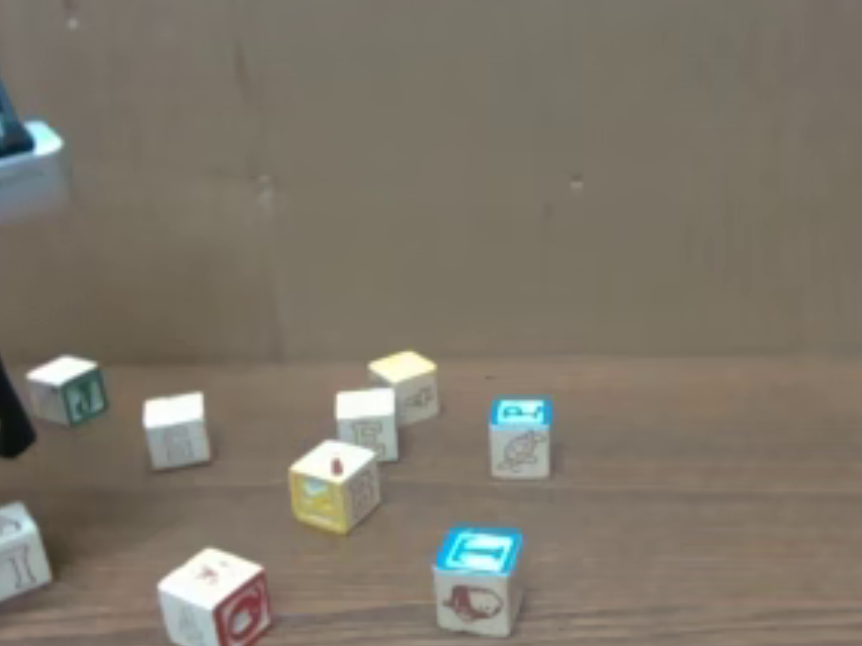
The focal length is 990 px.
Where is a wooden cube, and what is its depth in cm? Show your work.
Pixel: (213, 595)
Edge pixels: (175, 638), (259, 568)
Size in the image = √((259 − 175)² + (638 − 568)²) = 109 px
True size ≈ 4.4 cm
Depth = focal length × true size ÷ size in the image = 990 × 4.4 ÷ 109 = 40.0 cm
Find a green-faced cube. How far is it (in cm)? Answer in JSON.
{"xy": [65, 383], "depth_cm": 56.7}
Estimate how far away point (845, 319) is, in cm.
61.8
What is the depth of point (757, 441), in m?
0.525
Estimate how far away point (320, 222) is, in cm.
61.5
